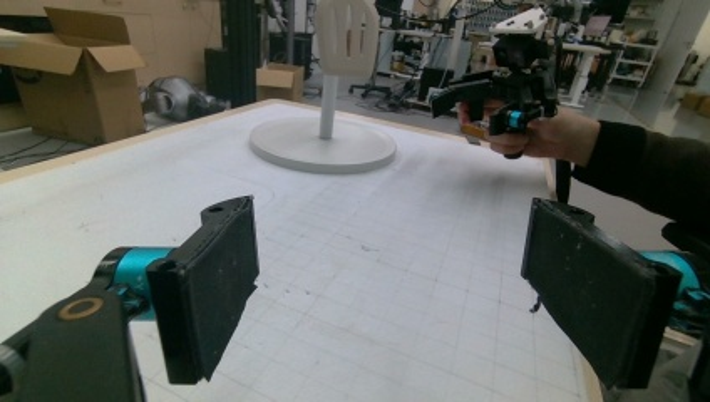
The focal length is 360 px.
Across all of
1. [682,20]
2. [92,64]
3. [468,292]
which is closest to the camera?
[468,292]

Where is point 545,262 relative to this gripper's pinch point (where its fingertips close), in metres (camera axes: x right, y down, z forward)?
(0.039, 0.008, -0.021)

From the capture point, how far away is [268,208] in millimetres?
354

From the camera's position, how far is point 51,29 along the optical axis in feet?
6.82

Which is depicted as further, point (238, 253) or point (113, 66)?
point (113, 66)

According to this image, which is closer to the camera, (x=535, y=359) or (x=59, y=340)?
(x=59, y=340)

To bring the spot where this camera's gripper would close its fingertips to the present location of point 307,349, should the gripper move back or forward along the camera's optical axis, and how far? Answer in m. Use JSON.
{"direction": "forward", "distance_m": 0.100}

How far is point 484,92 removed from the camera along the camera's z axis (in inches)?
16.64

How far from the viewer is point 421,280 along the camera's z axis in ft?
0.92

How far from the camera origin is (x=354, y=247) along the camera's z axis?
1.018ft

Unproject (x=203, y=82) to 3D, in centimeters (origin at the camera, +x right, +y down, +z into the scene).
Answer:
(-134.9, -105.0, 321.5)

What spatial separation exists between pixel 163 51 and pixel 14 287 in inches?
121.71

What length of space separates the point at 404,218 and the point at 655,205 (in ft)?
0.98

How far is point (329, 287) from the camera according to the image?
0.26 meters

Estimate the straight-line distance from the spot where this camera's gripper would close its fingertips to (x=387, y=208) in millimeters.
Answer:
267

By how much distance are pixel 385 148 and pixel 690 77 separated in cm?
607.2

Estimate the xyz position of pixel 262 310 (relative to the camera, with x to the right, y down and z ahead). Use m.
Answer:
(-0.061, 0.071, 0.236)

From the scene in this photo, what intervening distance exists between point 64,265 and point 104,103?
2.07 meters

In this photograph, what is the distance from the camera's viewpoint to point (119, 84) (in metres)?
1.95

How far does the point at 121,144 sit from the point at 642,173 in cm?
62.1

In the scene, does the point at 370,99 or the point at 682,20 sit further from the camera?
the point at 682,20

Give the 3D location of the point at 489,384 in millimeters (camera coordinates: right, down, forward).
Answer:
(77, 104, 206)

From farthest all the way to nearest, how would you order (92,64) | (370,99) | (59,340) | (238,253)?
(370,99)
(92,64)
(238,253)
(59,340)

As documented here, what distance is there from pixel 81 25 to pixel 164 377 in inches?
98.67

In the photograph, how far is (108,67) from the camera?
5.901ft

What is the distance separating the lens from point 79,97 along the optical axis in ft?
6.15

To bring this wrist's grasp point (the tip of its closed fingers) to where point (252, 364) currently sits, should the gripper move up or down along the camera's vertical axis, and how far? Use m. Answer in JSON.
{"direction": "down", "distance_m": 0.083}
